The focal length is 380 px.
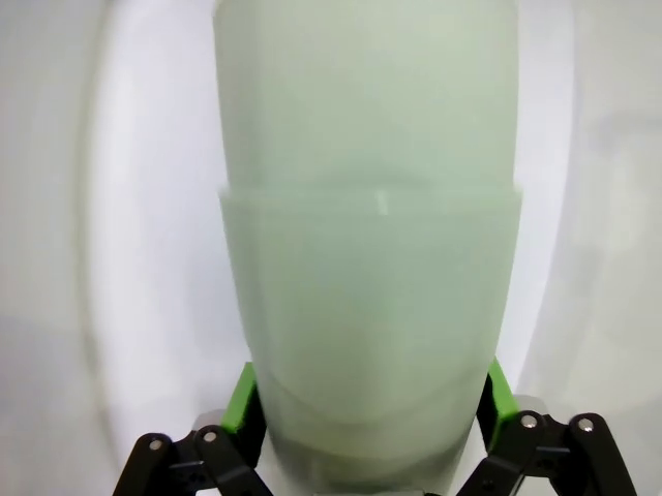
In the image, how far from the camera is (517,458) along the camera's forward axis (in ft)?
0.247

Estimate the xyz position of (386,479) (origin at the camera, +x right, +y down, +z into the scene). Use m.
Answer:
(0.015, 0.064, 0.093)

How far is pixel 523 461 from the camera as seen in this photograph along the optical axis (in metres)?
0.074

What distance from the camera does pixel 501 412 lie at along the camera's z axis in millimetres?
94

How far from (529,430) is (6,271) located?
0.825 feet

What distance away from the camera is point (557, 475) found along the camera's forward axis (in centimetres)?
8.2

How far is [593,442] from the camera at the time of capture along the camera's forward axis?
0.236ft

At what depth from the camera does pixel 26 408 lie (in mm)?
172

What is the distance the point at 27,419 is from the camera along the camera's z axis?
17.3 centimetres

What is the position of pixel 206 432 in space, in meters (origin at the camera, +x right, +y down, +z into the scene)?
(-0.036, 0.050, 0.094)

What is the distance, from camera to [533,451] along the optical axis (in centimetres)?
7.8

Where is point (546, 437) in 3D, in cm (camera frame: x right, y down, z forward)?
(5.9, 5.0, 8.3)

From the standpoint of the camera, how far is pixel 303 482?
0.333ft
